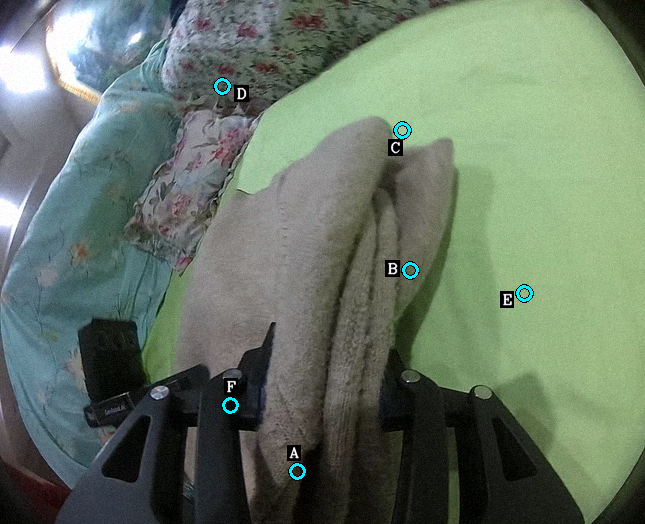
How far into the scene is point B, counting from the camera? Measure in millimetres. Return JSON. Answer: {"answer_mm": 104}
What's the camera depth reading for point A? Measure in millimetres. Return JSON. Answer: {"answer_mm": 63}
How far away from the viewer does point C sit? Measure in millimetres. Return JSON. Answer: {"answer_mm": 174}
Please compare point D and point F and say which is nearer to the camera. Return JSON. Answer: {"answer": "point F"}
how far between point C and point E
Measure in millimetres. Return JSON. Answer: {"answer_mm": 157}
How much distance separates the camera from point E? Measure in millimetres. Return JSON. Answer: {"answer_mm": 81}
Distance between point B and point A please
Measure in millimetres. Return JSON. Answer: {"answer_mm": 93}
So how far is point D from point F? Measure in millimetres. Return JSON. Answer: {"answer_mm": 627}
